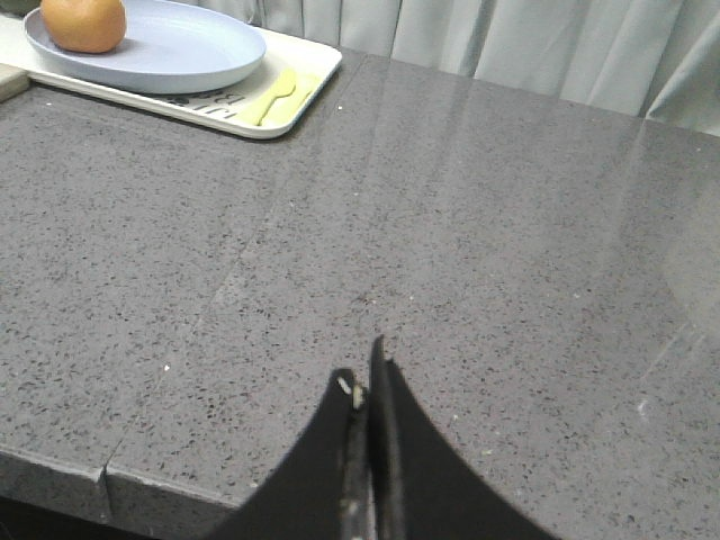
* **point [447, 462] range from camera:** 3in
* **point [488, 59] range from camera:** 28in
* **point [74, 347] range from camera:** 11in
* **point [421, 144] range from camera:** 21in
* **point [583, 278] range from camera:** 16in
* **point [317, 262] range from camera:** 14in
